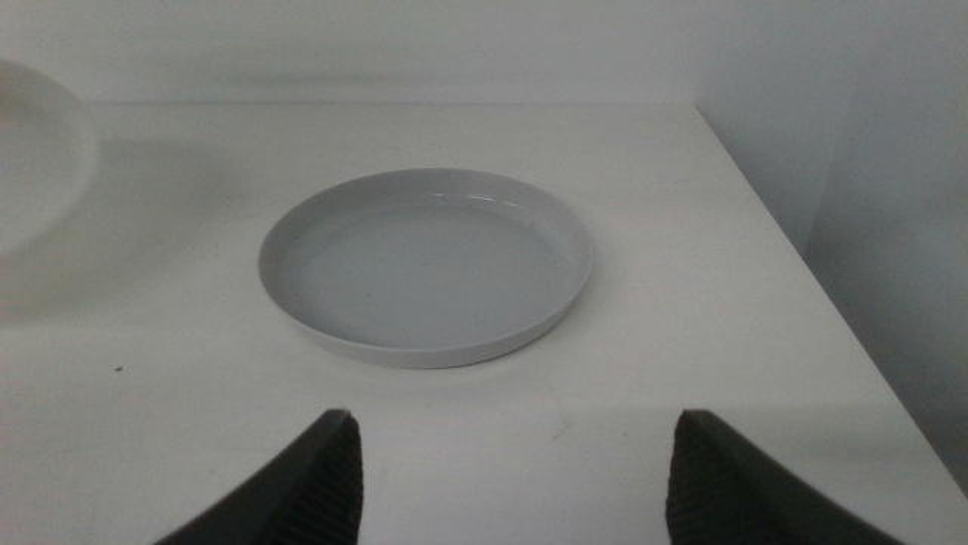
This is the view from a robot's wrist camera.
**Question:** Say how far the tool tip is from the grey bowl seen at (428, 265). Give it in meters. A rough figure will do.
**Answer:** 0.29m

